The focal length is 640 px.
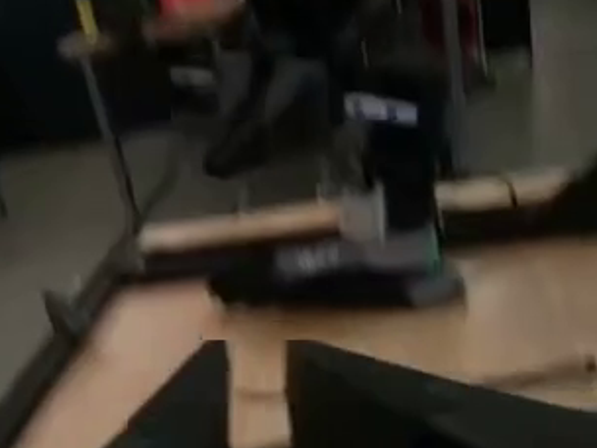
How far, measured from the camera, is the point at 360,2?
0.372 m

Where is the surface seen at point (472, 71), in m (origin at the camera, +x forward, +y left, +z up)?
(3.936, -0.991, 0.881)

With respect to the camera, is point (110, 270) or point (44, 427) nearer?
point (44, 427)

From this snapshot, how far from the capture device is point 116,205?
3592mm

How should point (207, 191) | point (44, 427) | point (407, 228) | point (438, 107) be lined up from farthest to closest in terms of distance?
point (207, 191) > point (407, 228) > point (44, 427) > point (438, 107)

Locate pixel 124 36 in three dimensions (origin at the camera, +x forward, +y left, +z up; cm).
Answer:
(265.9, 74.0, 79.4)

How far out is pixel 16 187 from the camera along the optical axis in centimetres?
438.5

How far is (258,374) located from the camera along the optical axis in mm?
572

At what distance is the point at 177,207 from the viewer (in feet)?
10.776

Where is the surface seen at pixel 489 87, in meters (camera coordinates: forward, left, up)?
(4.030, -1.117, 0.806)

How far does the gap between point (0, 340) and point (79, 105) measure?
278.1cm

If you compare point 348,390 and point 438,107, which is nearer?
point 348,390

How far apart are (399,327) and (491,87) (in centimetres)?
369.6

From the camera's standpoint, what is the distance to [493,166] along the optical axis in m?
3.000

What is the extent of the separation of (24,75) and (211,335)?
4.634 m

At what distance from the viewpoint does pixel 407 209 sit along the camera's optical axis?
0.705 meters

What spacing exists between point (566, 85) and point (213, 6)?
6.744 ft

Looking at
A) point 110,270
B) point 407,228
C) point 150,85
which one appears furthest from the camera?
point 150,85

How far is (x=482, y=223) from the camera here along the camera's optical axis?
2.355ft

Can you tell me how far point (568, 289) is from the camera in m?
0.613

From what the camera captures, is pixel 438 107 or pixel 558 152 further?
pixel 558 152

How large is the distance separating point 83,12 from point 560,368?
9.025ft

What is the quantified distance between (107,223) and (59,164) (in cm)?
165.0
